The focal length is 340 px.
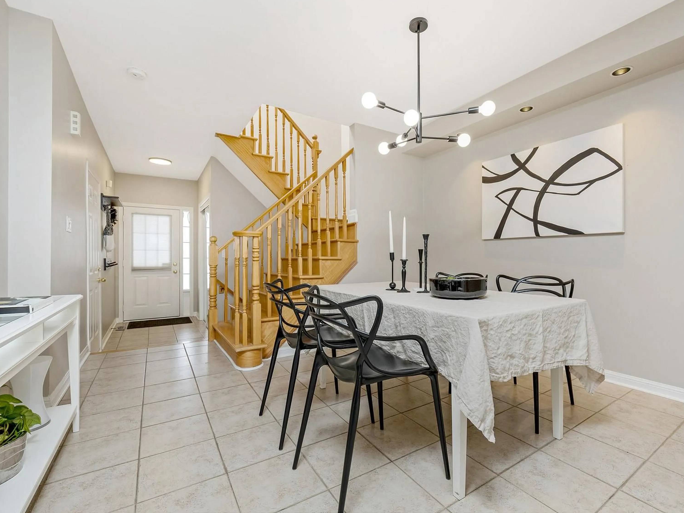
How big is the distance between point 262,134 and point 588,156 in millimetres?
3644

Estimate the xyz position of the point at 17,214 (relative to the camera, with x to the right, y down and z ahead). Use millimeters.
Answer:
(-1863, -243, 2136)

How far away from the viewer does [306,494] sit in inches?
55.6

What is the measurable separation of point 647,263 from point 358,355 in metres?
2.28

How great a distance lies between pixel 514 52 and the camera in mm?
2383

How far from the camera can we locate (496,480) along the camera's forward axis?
1434 millimetres

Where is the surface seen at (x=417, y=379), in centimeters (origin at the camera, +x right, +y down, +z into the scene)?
(62, 99, 268)

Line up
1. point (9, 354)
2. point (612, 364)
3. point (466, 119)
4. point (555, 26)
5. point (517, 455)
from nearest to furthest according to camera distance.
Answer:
point (9, 354), point (517, 455), point (555, 26), point (612, 364), point (466, 119)

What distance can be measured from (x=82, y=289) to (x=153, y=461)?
2.17 meters

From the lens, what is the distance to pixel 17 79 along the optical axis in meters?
2.17

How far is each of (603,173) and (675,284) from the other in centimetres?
92

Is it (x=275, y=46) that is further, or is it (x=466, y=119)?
(x=466, y=119)

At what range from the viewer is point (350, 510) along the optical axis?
1308 mm

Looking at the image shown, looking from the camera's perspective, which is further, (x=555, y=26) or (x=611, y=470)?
(x=555, y=26)

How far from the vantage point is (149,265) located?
591cm

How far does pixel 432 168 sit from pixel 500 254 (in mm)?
1420

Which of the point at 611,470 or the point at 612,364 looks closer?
the point at 611,470

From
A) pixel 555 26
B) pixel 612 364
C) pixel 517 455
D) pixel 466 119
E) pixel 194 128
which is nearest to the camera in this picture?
pixel 517 455

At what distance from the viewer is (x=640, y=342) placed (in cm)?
232

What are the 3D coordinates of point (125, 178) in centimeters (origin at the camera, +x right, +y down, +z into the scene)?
(-345, -125, 579)

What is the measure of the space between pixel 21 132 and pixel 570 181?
12.3 feet

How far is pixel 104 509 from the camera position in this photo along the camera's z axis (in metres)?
1.39

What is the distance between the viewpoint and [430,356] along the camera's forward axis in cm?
138
